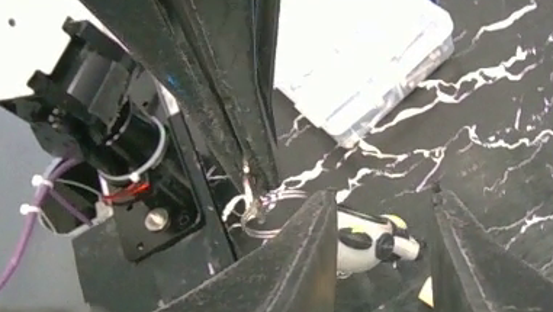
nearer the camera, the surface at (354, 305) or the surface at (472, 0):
The surface at (354, 305).
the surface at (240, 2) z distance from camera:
0.158 meters.
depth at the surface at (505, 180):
0.438 meters.
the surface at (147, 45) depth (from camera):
0.163 meters.
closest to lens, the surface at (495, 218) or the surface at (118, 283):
The surface at (495, 218).
